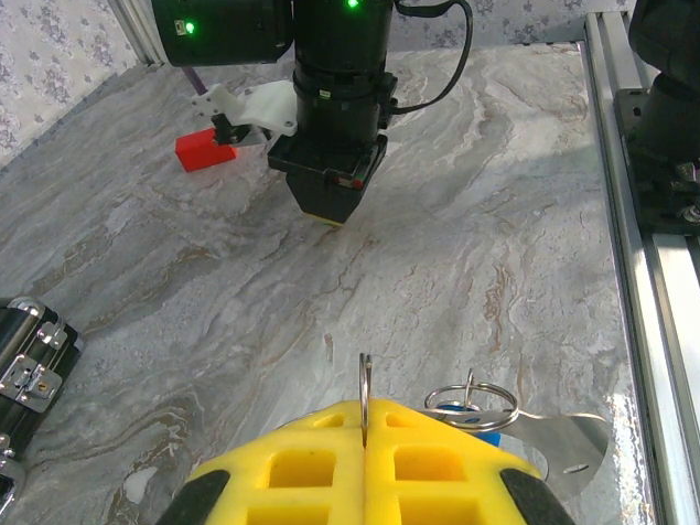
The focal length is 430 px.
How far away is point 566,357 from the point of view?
277mm

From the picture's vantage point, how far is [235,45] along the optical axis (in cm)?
23.1

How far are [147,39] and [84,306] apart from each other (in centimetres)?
60.2

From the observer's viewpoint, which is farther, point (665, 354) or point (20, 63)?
point (20, 63)

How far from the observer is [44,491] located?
0.280 meters

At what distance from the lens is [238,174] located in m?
0.474

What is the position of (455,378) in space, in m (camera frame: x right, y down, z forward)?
(0.069, 0.076, 0.281)

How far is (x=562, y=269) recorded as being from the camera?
12.63 inches

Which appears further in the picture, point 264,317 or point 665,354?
point 264,317

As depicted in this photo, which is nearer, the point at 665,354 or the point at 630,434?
the point at 630,434

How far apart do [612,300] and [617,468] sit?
11.4 centimetres

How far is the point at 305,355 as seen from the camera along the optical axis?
31.2 cm

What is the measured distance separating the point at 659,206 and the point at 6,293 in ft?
1.908

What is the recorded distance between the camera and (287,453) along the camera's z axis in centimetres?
7.1

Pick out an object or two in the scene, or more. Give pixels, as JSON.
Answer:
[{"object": "smaller ring", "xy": [471, 400]}, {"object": "blue-headed key", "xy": [488, 438]}, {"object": "metal keyring", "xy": [364, 378]}, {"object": "silver blade", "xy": [566, 440]}]

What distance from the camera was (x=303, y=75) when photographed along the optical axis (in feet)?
0.865

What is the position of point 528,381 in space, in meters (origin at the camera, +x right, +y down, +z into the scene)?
(0.113, 0.075, 0.271)

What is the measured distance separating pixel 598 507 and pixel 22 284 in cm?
49.9
